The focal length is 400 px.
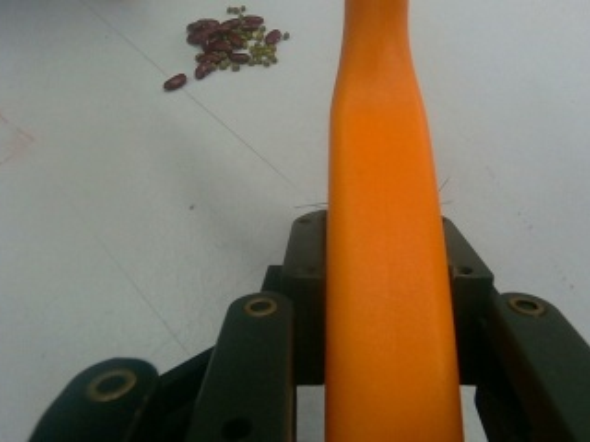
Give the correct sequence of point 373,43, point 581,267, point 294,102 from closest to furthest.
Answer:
point 373,43 → point 581,267 → point 294,102

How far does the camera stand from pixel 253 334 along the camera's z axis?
2.60 inches

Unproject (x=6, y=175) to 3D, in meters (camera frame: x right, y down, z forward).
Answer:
(-0.157, -0.025, 0.233)

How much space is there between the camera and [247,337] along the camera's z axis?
0.214 ft

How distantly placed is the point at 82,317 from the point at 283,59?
19.3cm

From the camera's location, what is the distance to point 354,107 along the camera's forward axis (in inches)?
3.62

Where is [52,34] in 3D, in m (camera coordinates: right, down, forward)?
(-0.168, -0.131, 0.295)

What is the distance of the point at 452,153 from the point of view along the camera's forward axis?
22.4 centimetres

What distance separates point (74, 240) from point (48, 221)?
19 millimetres

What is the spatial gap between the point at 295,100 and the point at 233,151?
0.054 m

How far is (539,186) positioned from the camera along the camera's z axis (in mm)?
209

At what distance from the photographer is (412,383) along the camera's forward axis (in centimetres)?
6.4

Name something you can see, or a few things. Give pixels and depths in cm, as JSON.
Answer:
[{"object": "beans", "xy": [227, 43], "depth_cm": 27.7}]

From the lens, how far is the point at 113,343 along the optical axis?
18.3cm

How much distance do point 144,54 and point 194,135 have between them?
0.085m

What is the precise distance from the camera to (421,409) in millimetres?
62

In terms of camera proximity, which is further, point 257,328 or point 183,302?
point 183,302

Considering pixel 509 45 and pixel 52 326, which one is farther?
pixel 509 45
